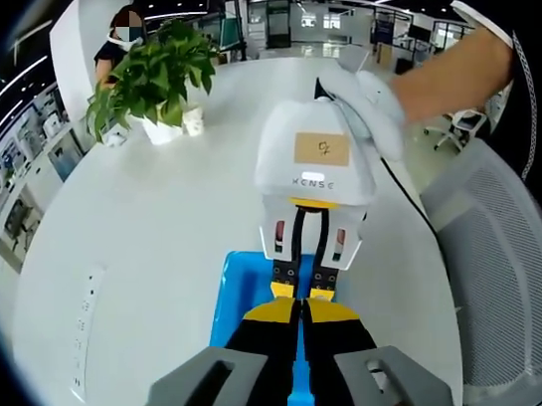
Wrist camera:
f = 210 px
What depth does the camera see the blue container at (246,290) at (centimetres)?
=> The blue container at (246,290) sits about 24.3 cm away.
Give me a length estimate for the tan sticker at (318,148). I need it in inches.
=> Approximately 1.0 in.
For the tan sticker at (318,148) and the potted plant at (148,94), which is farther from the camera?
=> Probably the potted plant.
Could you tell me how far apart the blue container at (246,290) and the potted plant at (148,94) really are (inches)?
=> roughly 18.7 in
